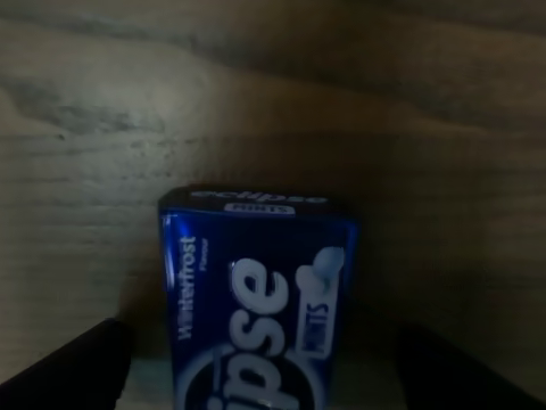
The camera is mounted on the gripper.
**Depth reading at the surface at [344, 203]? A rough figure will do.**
9 cm

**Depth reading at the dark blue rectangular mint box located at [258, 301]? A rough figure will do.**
7 cm

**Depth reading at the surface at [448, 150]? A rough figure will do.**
8 cm

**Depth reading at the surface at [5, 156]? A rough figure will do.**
8 cm

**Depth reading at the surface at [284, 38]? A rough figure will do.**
8 cm

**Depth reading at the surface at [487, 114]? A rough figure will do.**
8 cm

